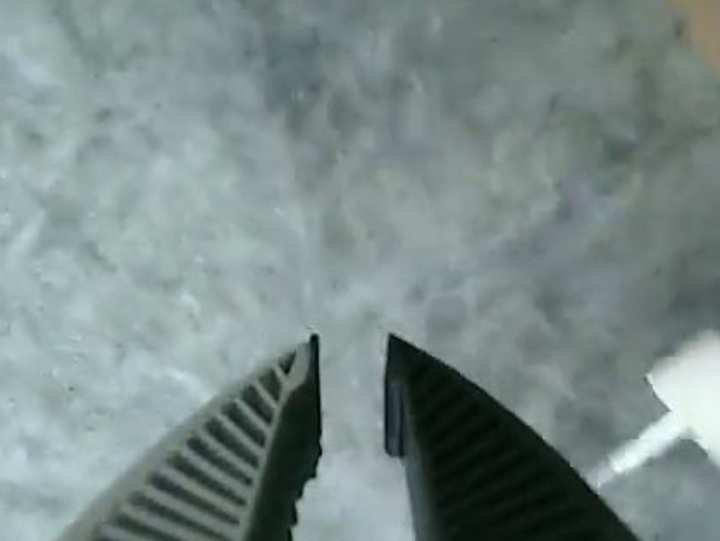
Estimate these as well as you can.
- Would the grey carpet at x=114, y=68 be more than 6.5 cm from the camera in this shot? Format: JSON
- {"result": true}
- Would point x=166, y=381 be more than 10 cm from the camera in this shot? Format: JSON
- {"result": true}
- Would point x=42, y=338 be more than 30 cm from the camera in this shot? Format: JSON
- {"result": false}
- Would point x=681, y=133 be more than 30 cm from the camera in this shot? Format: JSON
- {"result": false}
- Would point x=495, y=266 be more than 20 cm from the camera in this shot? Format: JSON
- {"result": false}
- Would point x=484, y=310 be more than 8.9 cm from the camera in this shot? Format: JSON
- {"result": true}
